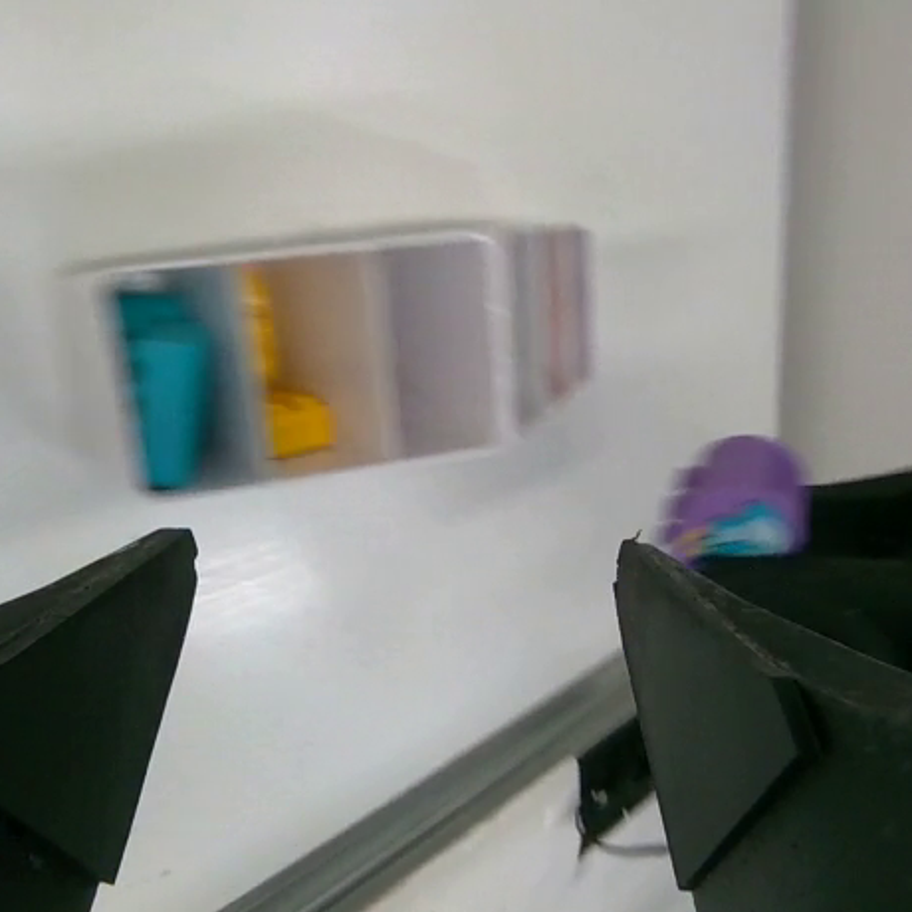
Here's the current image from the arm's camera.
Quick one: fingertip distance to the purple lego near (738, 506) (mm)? 175 mm
